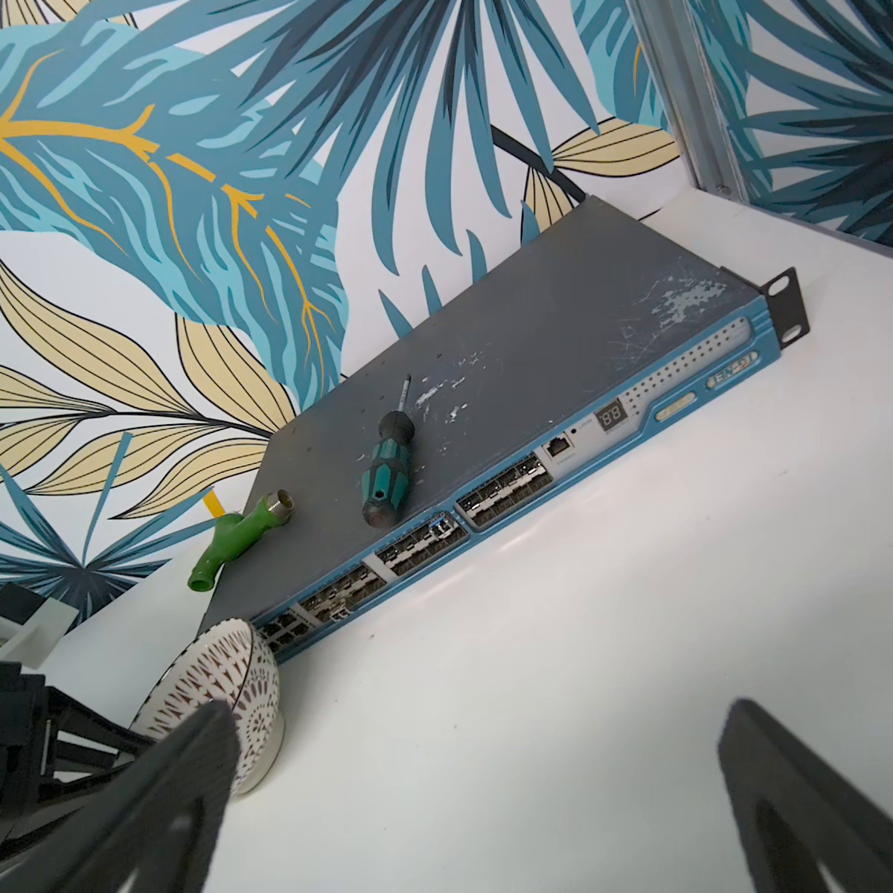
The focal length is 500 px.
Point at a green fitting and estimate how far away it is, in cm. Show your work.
Pixel: (237, 528)
Opposite edges: (190, 576), (284, 491)
Apparent span = sqrt((284 - 190)^2 + (576 - 491)^2) = 127 px
True span ≈ 10.9 cm
Depth = focal length * true span / apparent span = 500 * 10.9 / 127 = 42.9 cm
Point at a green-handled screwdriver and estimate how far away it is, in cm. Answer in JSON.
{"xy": [385, 478], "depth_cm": 32.2}
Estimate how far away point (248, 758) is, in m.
0.284
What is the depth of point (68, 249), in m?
0.494
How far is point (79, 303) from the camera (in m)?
0.518
